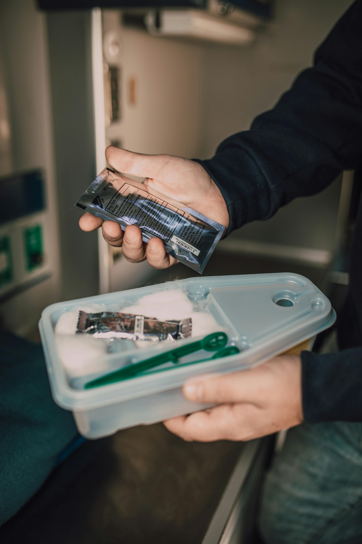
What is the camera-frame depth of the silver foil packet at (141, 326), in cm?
38.7
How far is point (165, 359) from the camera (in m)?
0.396
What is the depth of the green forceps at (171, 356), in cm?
35.8
